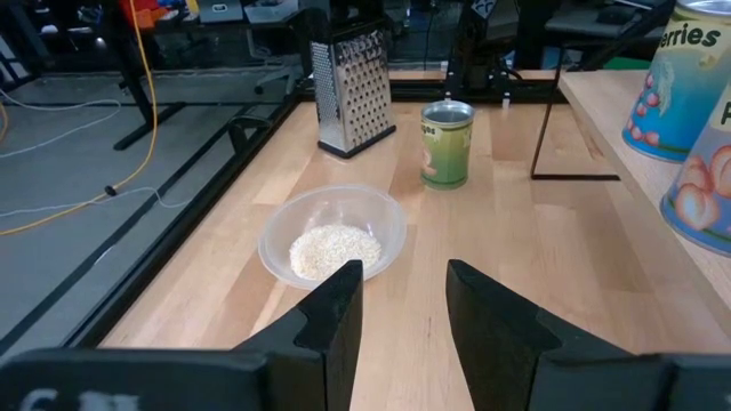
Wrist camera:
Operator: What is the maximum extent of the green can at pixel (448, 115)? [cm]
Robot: ~11.7cm
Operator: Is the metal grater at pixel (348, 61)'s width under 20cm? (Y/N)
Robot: Y
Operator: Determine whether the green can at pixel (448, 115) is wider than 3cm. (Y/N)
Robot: Y
